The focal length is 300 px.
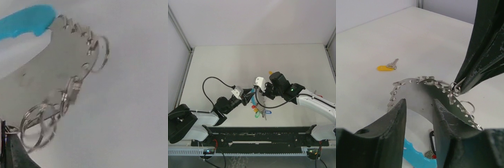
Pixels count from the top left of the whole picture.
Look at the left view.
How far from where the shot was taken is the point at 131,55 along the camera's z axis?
1.118ft

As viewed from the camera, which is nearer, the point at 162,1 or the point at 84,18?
the point at 84,18

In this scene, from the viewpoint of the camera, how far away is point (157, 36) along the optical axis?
35.6cm

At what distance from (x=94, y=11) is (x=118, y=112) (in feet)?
0.354

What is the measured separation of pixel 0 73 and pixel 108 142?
13.6 centimetres

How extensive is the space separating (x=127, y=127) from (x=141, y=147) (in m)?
0.027

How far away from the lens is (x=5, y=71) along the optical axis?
0.279m

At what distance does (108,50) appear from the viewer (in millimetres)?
329

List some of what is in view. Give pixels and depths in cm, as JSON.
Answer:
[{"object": "white table", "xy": [159, 21], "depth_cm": 35.7}]

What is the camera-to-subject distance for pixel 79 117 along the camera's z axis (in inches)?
12.30

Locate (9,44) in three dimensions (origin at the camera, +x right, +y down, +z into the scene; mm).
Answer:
(-71, -38, 281)

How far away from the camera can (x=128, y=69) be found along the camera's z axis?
1.111 ft

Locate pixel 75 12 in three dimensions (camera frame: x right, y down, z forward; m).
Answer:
(-0.011, -0.072, 0.314)

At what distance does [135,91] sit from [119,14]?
3.28 inches

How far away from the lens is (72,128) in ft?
1.013

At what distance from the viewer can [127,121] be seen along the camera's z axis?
33.7cm
